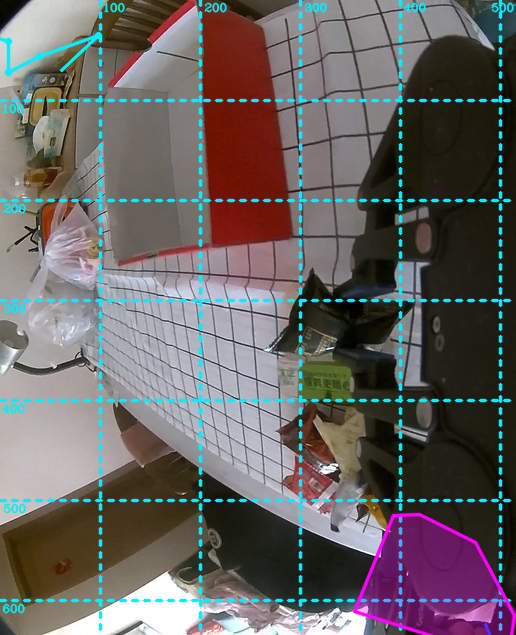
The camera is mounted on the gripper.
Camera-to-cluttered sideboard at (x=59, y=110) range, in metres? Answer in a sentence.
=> The cluttered sideboard at (x=59, y=110) sits 0.596 m from the camera.
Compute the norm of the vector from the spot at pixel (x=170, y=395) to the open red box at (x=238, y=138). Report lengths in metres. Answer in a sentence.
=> A string stretched from the spot at pixel (x=170, y=395) to the open red box at (x=238, y=138) would measure 0.516 m.
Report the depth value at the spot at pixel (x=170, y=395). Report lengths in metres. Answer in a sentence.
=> The picture puts the spot at pixel (x=170, y=395) at a depth of 0.586 m.
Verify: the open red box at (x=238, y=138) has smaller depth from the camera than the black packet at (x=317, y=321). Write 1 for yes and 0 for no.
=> 0
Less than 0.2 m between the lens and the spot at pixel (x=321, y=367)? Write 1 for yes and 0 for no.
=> 0
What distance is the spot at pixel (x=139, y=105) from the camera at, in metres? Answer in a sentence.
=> The distance between the lens and the spot at pixel (x=139, y=105) is 0.314 m.
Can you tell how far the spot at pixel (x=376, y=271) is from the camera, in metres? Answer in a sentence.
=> The distance from the camera to the spot at pixel (x=376, y=271) is 0.091 m.
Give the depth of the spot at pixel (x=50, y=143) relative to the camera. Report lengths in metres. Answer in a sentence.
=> Along the camera's viewing axis, the spot at pixel (x=50, y=143) is 0.643 m out.
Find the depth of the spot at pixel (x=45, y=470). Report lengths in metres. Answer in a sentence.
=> The camera sees the spot at pixel (x=45, y=470) at a depth of 0.898 m.
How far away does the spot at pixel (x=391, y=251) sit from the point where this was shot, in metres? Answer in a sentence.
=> The spot at pixel (x=391, y=251) lies at roughly 0.071 m from the camera.
